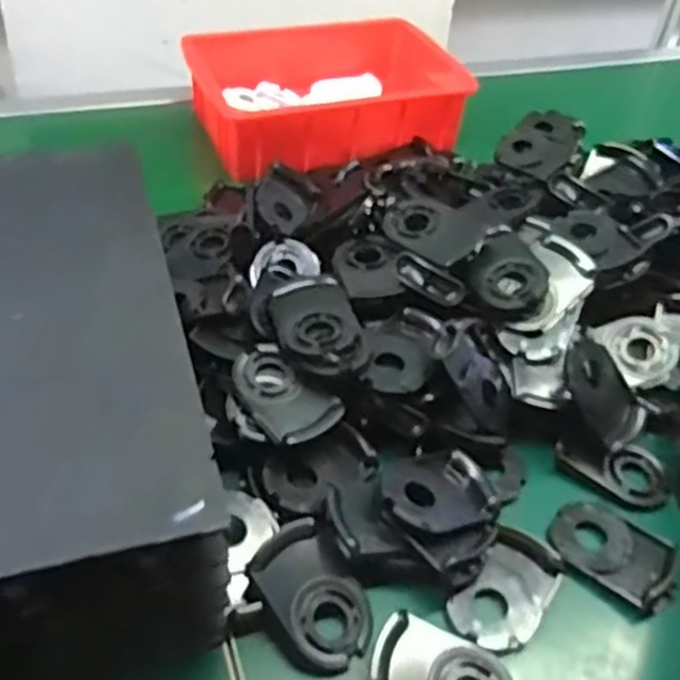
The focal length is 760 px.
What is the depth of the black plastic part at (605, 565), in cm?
50.2
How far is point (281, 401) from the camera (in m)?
0.51
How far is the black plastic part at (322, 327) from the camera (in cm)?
56.5
